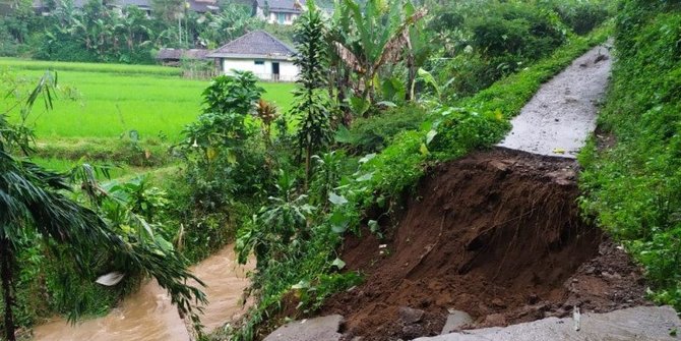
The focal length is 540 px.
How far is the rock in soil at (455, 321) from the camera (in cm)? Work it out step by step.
Endpoints: (445, 321), (472, 321)
Real span: about 15.9 cm
Apparent span = 472 - 445 = 27 px
Depth = focal length * real span / apparent span = 540 * 15.9 / 27 = 318.0 cm
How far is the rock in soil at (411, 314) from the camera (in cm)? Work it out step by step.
Endpoints: (398, 311), (424, 316)
Real span: about 15.4 cm
Apparent span = sqrt((424 - 398)^2 + (316 - 311)^2) = 26 px
Depth = focal length * real span / apparent span = 540 * 15.4 / 26 = 319.8 cm
